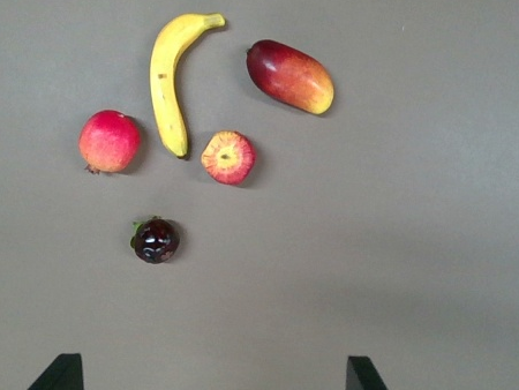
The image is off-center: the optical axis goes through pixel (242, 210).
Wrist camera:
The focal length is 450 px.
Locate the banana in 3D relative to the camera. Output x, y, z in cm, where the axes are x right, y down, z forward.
[-7.1, -23.1, 56.2]
